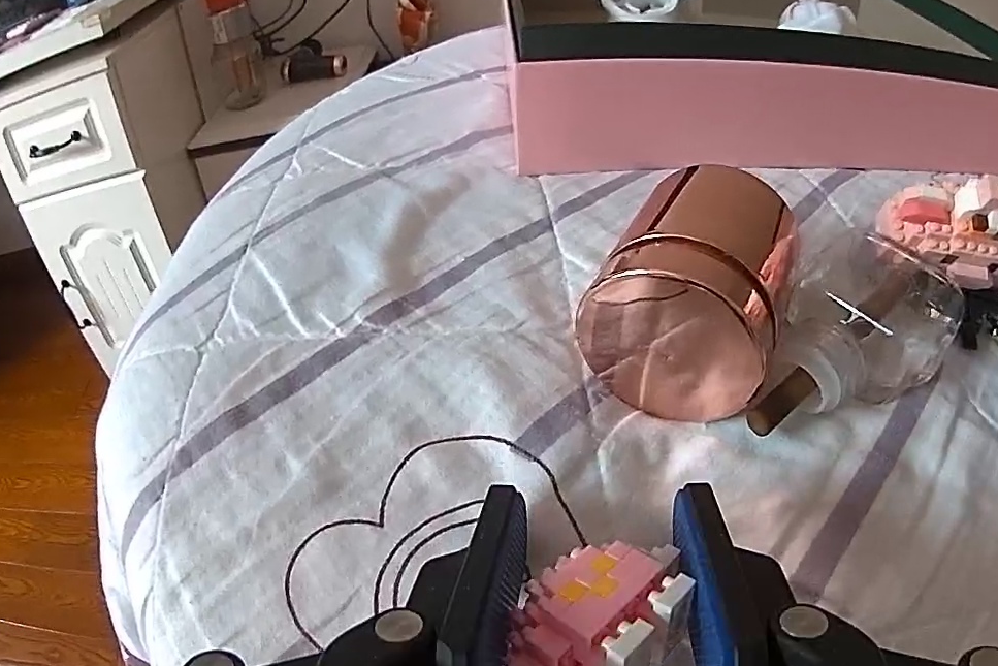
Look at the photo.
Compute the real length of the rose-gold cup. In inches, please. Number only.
2.6

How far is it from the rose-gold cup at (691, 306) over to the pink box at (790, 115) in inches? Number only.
5.6

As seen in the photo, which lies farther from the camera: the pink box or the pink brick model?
pink box

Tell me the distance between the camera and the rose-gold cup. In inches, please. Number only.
5.2

